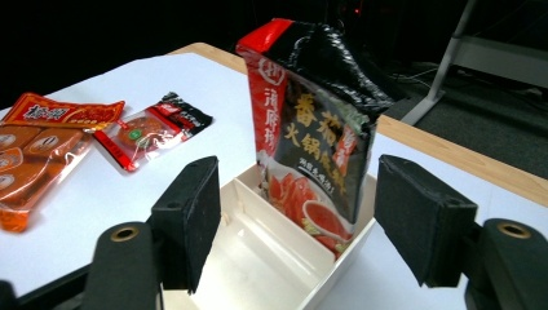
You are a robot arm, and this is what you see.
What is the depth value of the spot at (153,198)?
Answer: ~34.5 centimetres
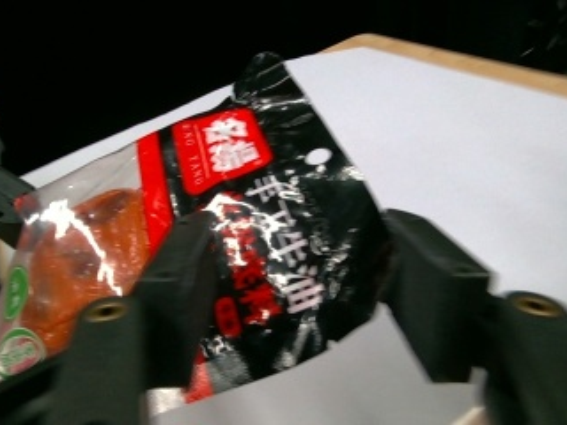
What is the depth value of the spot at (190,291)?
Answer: ~7.0 centimetres
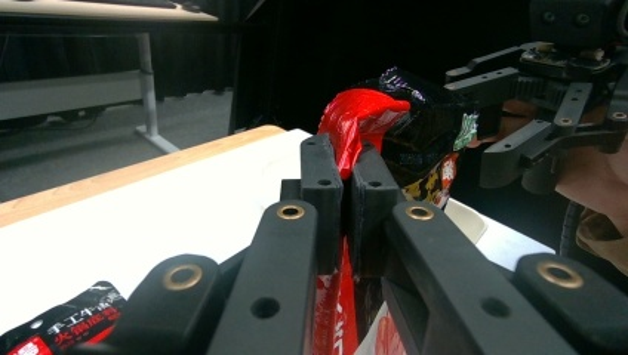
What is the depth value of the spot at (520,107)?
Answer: ~23.1 centimetres
